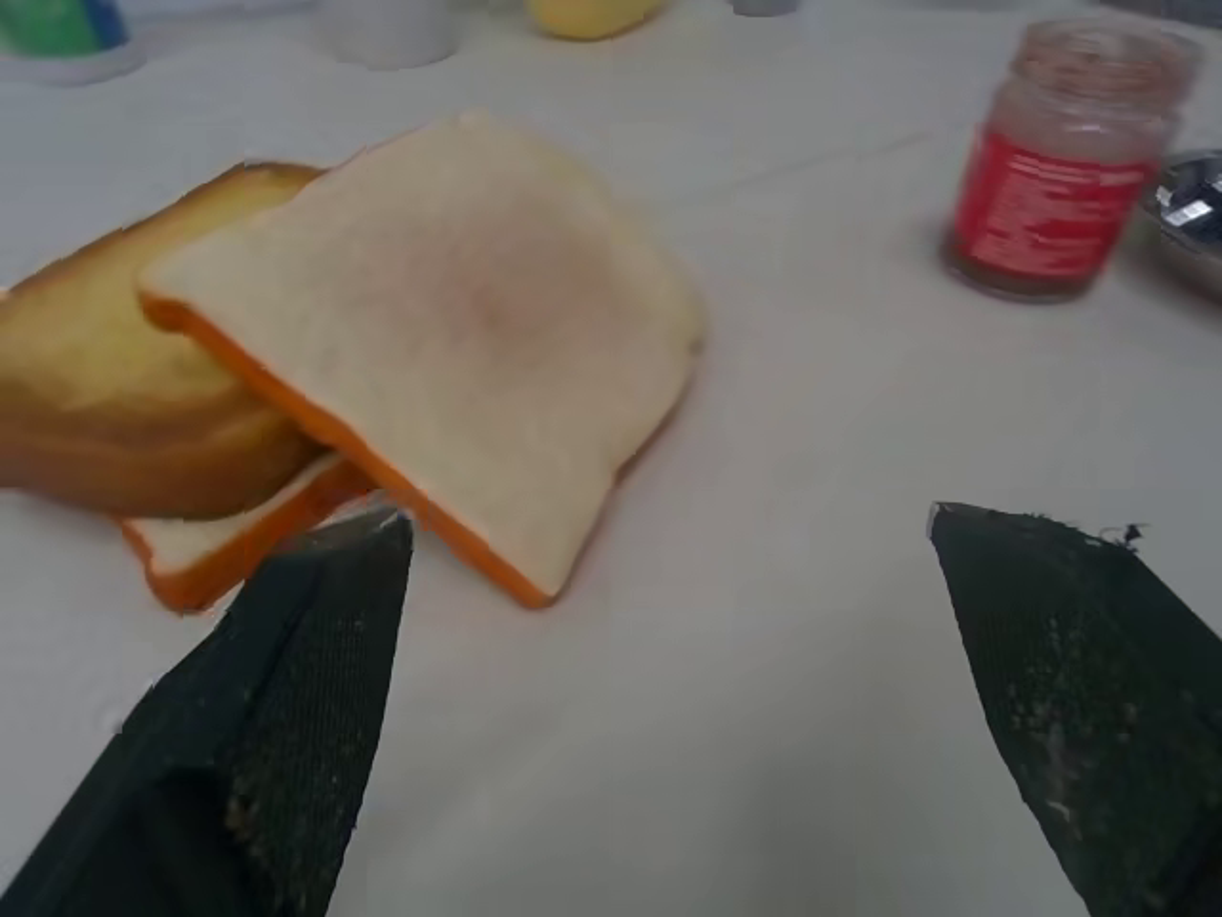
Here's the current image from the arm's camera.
Test: the bread slice at column 461, row 316 width greater than 5 cm? Answer yes or no. -> yes
how far away is the bread slice at column 461, row 316 from the camera in this shot
Report lengths in centimetres. No need to be exact. Just the number. -> 19
